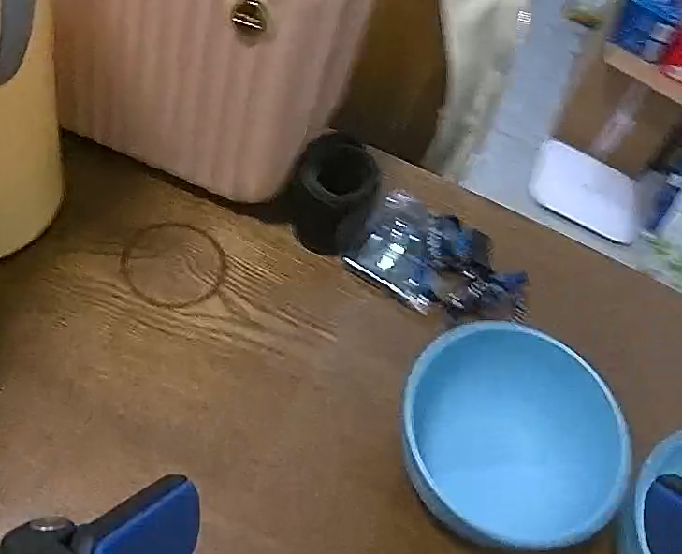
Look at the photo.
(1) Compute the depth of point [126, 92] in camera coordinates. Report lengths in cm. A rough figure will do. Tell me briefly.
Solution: 50 cm or so.
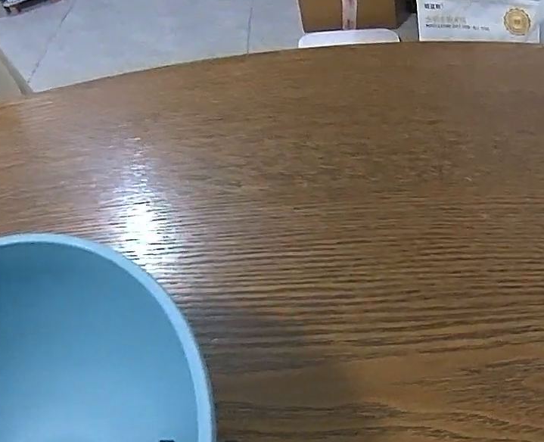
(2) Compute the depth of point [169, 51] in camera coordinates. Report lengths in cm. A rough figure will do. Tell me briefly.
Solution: 186 cm or so.
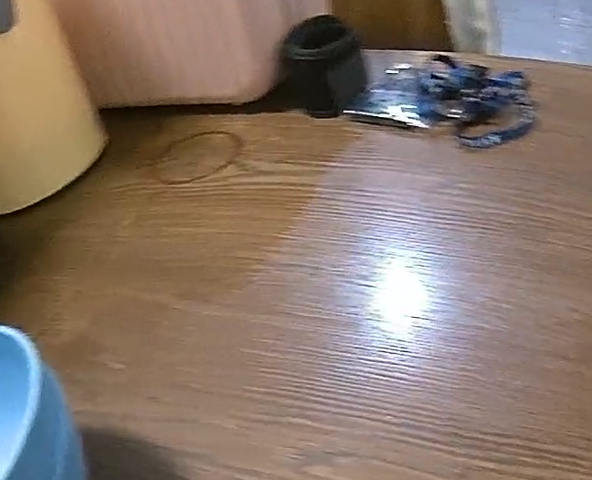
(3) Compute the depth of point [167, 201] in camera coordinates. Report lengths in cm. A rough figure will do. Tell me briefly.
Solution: 53 cm or so.
